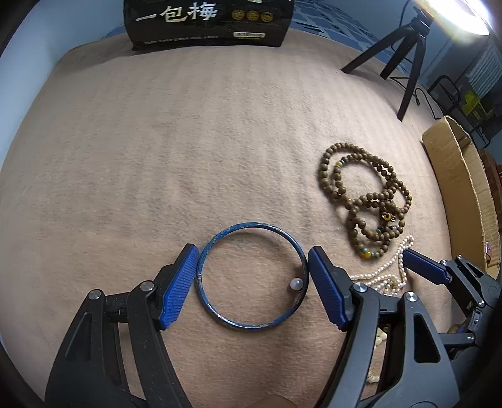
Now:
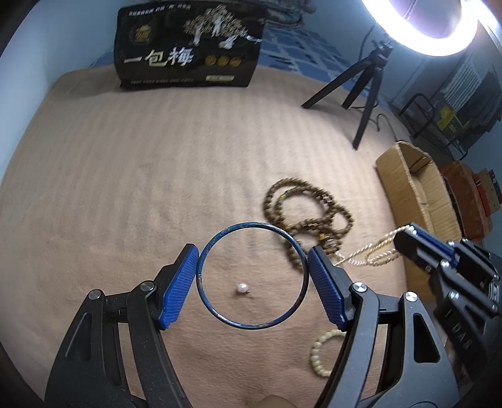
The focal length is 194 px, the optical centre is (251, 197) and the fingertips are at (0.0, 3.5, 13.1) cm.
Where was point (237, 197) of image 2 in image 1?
[285, 162]
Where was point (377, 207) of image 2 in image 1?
[428, 186]
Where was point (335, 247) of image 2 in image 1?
[397, 229]
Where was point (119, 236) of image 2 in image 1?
[124, 217]
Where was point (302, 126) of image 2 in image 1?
[346, 88]
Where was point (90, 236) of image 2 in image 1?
[88, 218]
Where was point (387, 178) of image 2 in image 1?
[436, 154]
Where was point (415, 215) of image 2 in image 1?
[468, 197]
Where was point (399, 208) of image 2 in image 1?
[449, 188]
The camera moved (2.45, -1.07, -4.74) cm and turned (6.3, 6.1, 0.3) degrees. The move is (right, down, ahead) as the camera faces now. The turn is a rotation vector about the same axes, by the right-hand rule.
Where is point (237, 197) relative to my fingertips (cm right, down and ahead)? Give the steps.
In image 1: (285, 162)
Lens distortion: small
With the camera's turn undone = (285, 162) rotated by (-6.3, -6.1, -0.3) degrees = (264, 184)
Disparity in x = 264 - 237 = 27 px
Pixels from centre = 264 - 251 = 13 px
Depth = (focal length * move right - pixels from centre * move ahead) / disparity = (194 * 2.45 - 13 * (-4.74)) / 27 = (475.3 - (-61.62)) / 27 = 536.92 / 27 = 19.9 cm
Right of the camera = (x - centre x) * depth / focal length = (237 - 251) * 19.9 / 194 = -1.4 cm
Down from the camera = (y - centre y) * depth / focal length = (197 - 197) * 19.9 / 194 = 0.0 cm
Offset = (right, down, depth) - fingertips = (-1.4, 0.0, 19.9) - (0.0, 3.5, 13.1) = (-1.4, -3.5, 6.8) cm
Between the fingers? no
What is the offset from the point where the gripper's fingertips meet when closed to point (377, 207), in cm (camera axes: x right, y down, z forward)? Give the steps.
In image 1: (428, 186)
Lens distortion: too large to triangulate
Estimated depth: about 24.4 cm
Right of the camera: about 18.7 cm
Down from the camera: about 1.5 cm
Offset = (right, down, depth) - fingertips = (18.7, 1.5, 24.4) - (0.0, 3.5, 13.1) = (18.7, -2.0, 11.3) cm
Between the fingers? no
